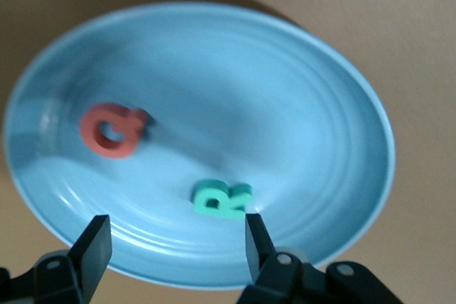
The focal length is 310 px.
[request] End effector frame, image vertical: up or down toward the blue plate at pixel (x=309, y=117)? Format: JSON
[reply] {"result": "up"}
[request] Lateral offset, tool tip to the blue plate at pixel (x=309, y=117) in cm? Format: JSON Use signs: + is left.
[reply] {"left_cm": -6.7}
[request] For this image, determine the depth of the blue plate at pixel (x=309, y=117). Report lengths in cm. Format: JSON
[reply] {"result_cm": 15.8}
